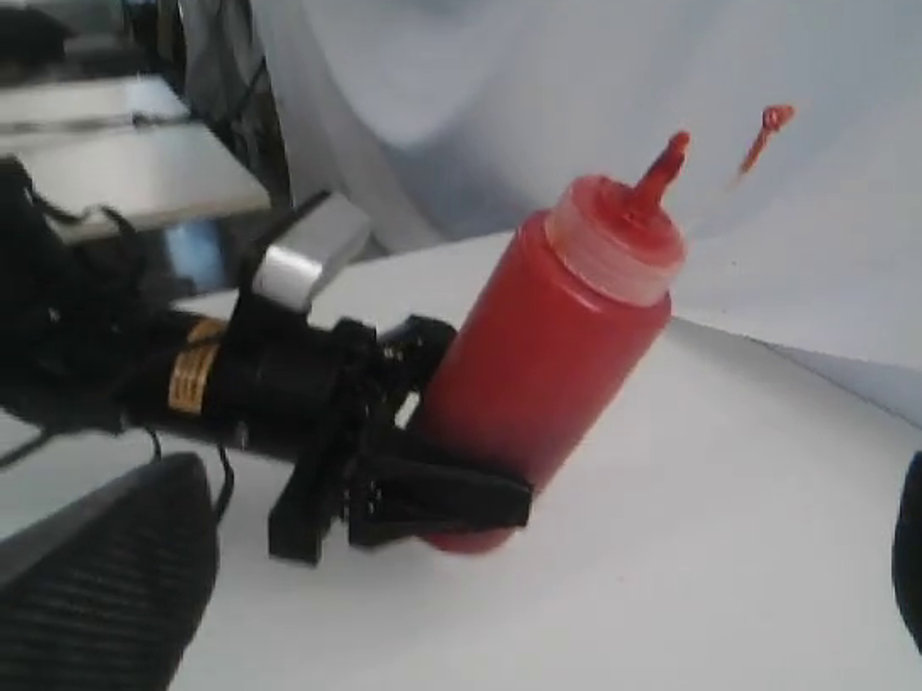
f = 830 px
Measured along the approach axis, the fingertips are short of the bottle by 18.3 centimeters.
